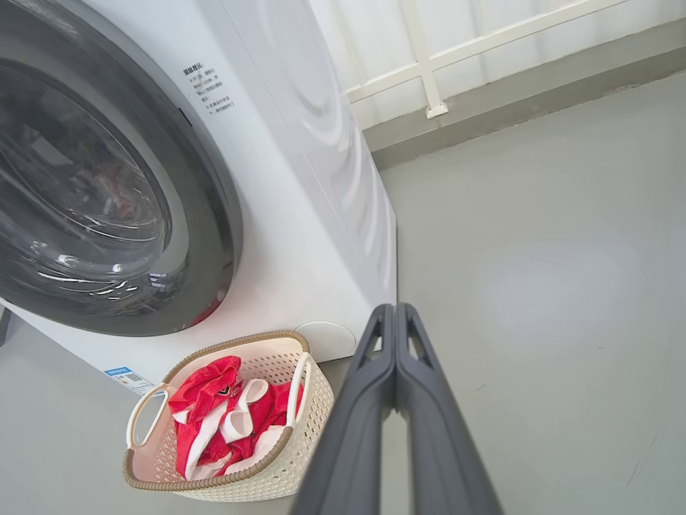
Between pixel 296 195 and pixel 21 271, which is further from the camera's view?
pixel 21 271

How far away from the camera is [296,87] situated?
520mm

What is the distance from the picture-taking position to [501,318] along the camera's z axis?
0.608 meters

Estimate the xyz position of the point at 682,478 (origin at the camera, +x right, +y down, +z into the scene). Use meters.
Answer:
(0.391, 0.254, 0.334)

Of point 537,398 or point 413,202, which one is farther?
point 413,202

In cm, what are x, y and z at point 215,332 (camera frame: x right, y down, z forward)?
(-22.6, 13.3, 64.2)

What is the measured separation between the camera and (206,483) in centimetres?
45.0

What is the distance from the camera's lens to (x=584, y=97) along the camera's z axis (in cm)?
105.2

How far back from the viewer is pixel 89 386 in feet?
3.410

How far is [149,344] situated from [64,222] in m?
0.249

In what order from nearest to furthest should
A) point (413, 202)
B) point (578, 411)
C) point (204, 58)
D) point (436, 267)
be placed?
1. point (204, 58)
2. point (578, 411)
3. point (436, 267)
4. point (413, 202)

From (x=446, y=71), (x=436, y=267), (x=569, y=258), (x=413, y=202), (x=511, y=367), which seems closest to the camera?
(x=511, y=367)

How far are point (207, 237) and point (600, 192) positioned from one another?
808 mm

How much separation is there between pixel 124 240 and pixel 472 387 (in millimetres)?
592

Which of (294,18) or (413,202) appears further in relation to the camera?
(413,202)

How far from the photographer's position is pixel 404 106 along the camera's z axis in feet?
4.494

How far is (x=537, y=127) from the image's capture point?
1.072m

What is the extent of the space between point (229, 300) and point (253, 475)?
0.264m

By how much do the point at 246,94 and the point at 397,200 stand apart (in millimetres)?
741

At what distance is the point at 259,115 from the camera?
1.318ft

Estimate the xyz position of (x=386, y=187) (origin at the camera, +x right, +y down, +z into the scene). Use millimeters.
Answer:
(144, -233, 1179)

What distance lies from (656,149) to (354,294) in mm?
822

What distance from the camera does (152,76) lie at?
37.4 cm
